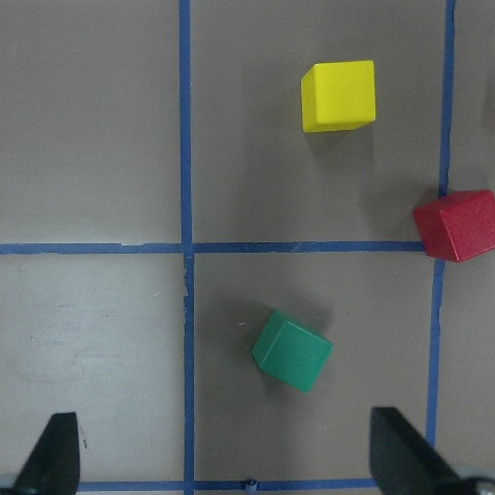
Estimate the sideways and vertical offset of the red block from the gripper's line of sight. Use centimetres.
Answer:
For the TCP to aim directly at the red block, the required in-plane correction is 22.1 centimeters right and 4.9 centimeters up.
Would a 20 centimeters advance of the TCP along its approach vector fall short of the red block? (yes/no)
Answer:
Yes.
